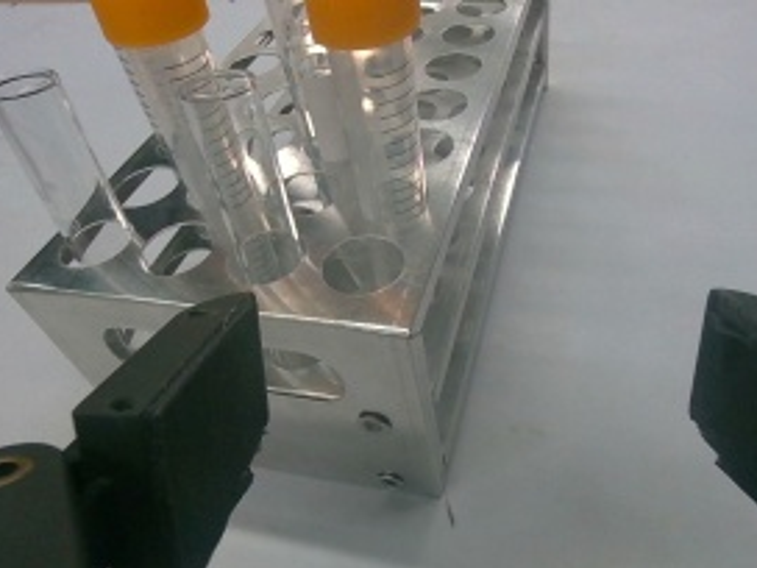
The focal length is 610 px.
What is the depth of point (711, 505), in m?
0.171
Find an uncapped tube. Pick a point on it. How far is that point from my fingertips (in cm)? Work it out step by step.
Where the fingertips would meet: pixel (484, 369), depth ≈ 11.2 cm
Uncapped tube: pixel (57, 160), depth ≈ 13.4 cm
Ahead = object depth - fingertip depth = 13.4 - 11.2 = 2.2 cm
Right of the fingertips ≈ -9.3 cm
Down from the fingertips ≈ -4.5 cm
Straight-line distance = √(ahead² + right² + down²) = √(2.2² + (-9.3)² + (-4.5)²) = 10.6 cm
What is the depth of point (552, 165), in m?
0.282
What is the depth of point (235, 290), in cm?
13.6
